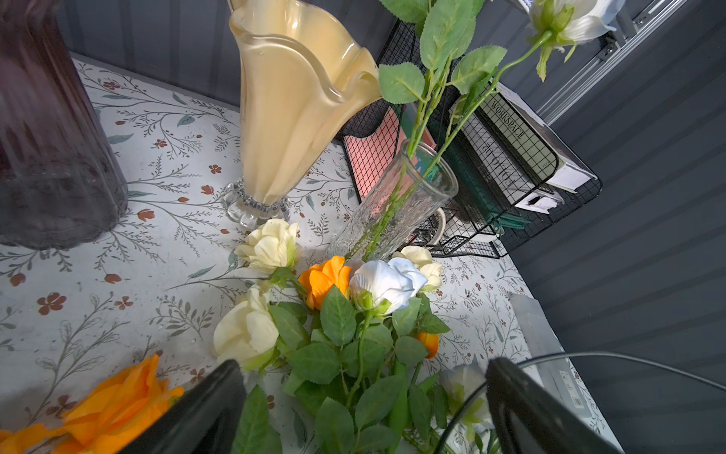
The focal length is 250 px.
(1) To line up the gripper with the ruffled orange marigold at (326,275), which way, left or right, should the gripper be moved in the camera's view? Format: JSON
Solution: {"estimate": "left"}
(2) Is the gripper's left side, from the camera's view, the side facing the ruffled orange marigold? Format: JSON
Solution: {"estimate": "yes"}
